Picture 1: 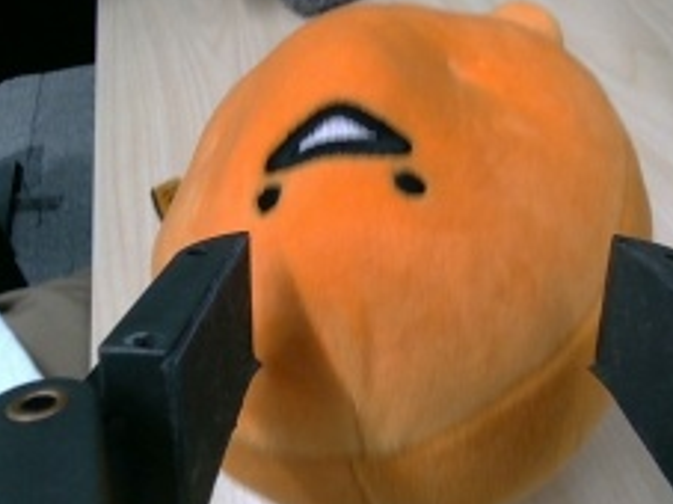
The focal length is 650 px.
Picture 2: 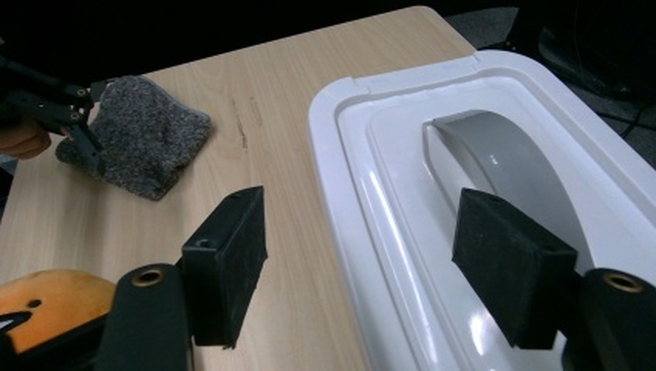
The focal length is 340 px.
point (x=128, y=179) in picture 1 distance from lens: 11.7 inches
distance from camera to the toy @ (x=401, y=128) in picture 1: 5.7 inches
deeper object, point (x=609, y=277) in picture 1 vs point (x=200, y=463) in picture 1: Point (x=609, y=277) in picture 1
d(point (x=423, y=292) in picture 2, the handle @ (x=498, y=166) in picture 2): 2.6 inches
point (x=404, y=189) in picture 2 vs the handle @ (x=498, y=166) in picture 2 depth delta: 1.6 inches
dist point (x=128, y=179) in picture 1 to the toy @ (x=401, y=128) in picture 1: 7.4 inches
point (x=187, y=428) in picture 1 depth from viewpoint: 2.9 inches
